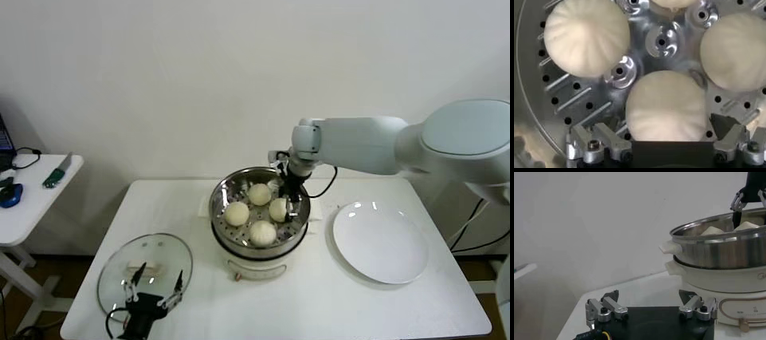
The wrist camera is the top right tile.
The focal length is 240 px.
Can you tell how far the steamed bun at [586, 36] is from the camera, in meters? 0.191
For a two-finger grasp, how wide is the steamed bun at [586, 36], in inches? 2.8
